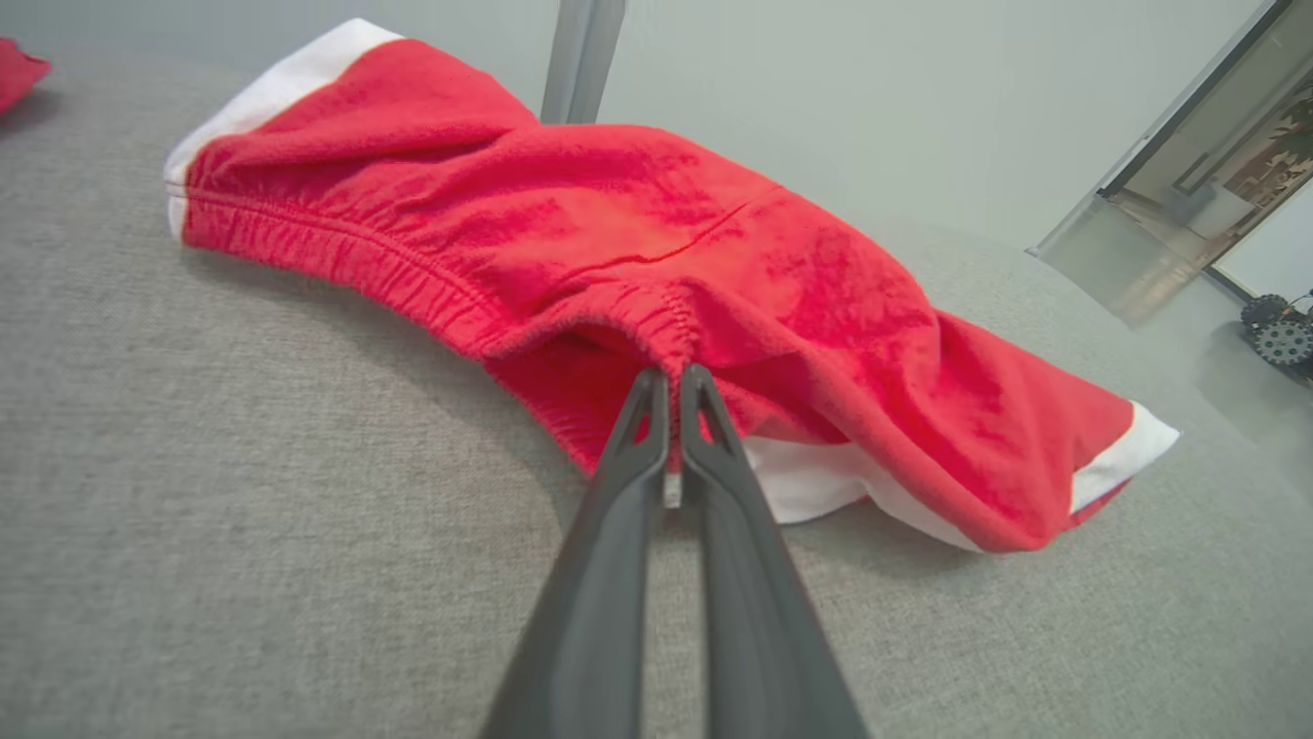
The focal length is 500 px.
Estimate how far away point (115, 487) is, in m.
0.104
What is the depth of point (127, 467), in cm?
10.8
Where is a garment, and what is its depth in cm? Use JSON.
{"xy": [657, 235], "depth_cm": 16.9}
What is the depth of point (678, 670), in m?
0.120
